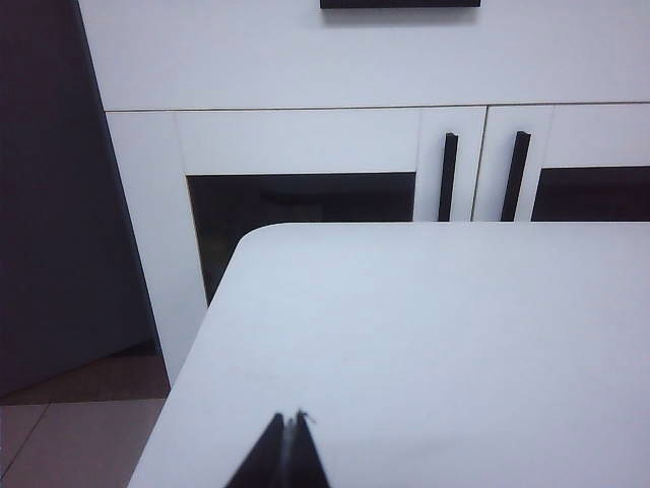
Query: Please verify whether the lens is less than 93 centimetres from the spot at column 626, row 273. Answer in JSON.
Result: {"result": true}
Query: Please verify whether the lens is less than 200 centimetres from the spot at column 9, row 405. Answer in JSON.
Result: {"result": true}
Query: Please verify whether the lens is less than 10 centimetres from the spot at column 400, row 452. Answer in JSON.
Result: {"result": false}
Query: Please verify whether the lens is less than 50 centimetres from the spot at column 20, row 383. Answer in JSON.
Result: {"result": false}
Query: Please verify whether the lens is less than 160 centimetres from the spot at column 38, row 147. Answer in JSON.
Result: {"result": true}
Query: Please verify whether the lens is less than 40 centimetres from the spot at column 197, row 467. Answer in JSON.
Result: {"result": true}
